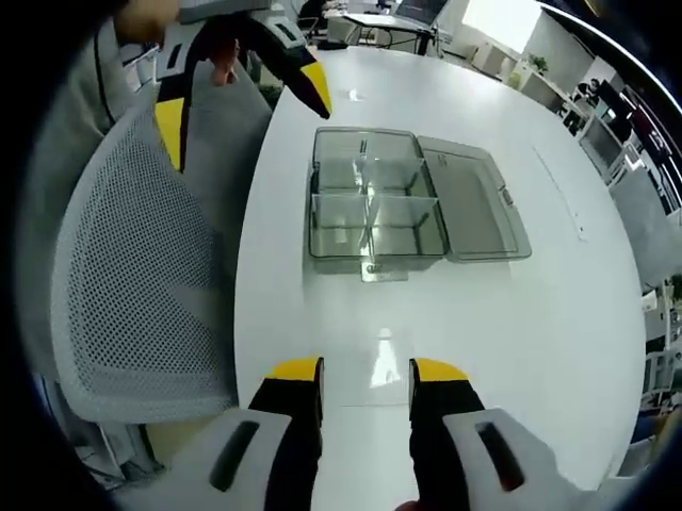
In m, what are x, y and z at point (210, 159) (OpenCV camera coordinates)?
(-0.187, -0.127, 0.219)

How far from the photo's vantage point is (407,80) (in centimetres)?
40.0

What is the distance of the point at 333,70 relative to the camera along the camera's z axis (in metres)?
0.387

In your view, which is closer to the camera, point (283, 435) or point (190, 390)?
point (283, 435)

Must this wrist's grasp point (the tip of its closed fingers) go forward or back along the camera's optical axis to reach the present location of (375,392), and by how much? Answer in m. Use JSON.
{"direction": "forward", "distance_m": 0.046}

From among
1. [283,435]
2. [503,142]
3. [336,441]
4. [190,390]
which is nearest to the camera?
[283,435]

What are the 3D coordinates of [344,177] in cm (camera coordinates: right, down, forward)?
(-1.5, -8.9, 23.4)

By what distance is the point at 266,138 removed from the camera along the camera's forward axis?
0.273 meters

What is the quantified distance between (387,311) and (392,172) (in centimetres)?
14.6

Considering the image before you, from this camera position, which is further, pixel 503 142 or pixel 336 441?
pixel 503 142

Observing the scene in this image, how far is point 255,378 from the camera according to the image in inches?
6.54

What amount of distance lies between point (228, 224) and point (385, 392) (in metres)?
0.251

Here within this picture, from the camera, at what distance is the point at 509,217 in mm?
223

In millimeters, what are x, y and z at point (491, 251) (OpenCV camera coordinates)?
(134, -7, 198)

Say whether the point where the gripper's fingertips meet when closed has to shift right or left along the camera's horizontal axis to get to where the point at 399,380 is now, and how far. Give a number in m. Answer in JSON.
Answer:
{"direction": "right", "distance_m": 0.026}

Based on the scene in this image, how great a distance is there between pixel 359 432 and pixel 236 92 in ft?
1.462

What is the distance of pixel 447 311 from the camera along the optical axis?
20.8cm

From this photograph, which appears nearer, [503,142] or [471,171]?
[471,171]

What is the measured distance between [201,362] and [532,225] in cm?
45.5

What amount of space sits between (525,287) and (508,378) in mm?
116

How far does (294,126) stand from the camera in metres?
0.288

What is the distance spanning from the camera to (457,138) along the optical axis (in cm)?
32.0

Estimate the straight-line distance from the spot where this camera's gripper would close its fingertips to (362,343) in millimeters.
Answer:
65

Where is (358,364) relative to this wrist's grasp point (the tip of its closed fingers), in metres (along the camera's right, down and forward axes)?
(-0.011, 0.037, 0.055)

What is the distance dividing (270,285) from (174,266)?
10.4 cm

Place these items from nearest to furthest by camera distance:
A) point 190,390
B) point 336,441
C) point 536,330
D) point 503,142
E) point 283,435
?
point 283,435 < point 190,390 < point 336,441 < point 536,330 < point 503,142

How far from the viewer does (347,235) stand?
0.739 ft
